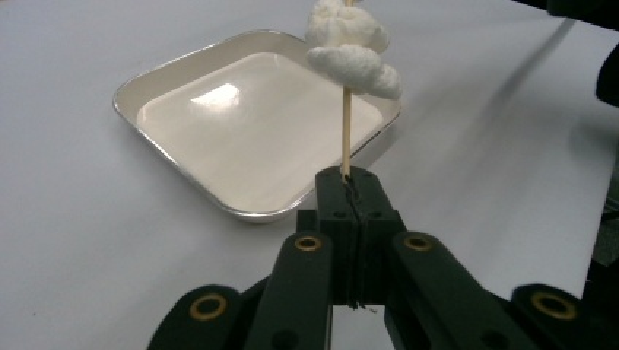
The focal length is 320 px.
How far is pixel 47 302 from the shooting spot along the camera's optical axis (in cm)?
13.3

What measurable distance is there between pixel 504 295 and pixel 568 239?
0.06 meters

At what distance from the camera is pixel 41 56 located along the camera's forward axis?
0.25 metres

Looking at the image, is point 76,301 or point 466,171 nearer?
point 76,301

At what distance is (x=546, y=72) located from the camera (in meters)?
0.30

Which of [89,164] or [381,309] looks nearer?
[381,309]

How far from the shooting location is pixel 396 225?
79 millimetres

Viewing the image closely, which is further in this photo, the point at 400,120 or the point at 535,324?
the point at 400,120

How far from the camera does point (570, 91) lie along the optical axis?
28.3 cm

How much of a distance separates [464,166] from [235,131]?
0.502 feet

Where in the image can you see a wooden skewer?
(346, 131)

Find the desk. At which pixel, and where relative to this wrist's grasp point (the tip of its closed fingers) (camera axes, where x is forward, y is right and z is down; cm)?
[73, 241], offset (4.0, -12.5, 2.6)

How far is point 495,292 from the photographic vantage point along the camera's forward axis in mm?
152

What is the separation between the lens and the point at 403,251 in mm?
68

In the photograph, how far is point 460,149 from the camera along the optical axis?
0.719 feet

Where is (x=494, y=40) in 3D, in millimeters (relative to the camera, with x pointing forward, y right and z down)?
(340, 202, -146)

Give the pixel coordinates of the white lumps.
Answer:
(351, 47)

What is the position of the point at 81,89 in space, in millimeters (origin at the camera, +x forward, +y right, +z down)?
(227, -165, -62)

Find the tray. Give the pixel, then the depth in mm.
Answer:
[167,69], 223 mm

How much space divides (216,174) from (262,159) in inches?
1.12
